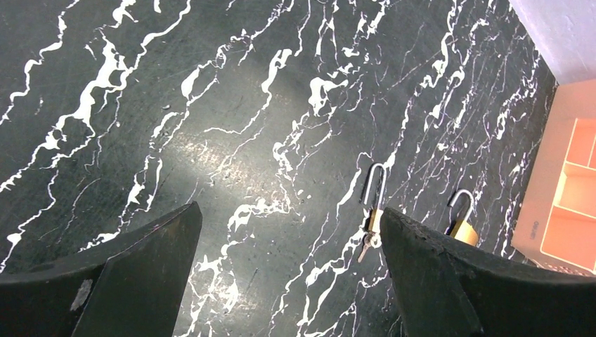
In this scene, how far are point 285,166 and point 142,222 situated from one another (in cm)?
13.6

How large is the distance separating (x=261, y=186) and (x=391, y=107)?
0.19m

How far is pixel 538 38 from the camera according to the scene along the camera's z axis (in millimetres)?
522

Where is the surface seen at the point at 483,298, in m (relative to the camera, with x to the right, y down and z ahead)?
(0.042, 0.028, 0.067)

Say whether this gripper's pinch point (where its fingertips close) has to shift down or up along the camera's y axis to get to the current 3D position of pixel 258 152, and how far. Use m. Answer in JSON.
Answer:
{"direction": "up", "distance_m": 0.035}

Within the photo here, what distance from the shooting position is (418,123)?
1.281ft

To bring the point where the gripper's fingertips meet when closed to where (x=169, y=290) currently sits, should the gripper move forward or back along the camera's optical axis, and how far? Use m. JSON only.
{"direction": "back", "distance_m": 0.038}

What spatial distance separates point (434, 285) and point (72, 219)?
24.3cm

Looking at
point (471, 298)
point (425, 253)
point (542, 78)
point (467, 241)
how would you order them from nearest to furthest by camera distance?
1. point (471, 298)
2. point (425, 253)
3. point (467, 241)
4. point (542, 78)

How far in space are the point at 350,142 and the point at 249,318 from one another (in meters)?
0.21

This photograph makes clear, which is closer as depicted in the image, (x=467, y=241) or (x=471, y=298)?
(x=471, y=298)

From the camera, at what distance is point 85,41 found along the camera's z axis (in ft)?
0.72

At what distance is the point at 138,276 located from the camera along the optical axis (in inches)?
3.52

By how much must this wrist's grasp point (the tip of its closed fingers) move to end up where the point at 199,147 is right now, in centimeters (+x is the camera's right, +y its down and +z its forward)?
(-7.8, -3.8, 11.2)

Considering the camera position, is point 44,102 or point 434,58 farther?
point 434,58

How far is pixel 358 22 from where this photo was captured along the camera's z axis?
33.8 centimetres

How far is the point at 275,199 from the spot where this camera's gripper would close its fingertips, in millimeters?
150

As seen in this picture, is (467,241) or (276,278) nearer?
(276,278)

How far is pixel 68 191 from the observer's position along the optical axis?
0.22m

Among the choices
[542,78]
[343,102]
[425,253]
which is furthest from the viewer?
[542,78]

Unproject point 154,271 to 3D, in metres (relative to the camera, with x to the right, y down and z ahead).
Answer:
(-0.045, 0.033, 0.100)

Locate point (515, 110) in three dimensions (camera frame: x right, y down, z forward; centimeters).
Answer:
(37.2, -10.2, 50.1)

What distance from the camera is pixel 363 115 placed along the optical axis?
346mm

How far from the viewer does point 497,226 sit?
488 mm

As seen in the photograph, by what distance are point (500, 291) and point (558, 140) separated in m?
0.63

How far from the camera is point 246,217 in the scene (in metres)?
0.28

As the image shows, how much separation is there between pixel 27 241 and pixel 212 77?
18.3cm
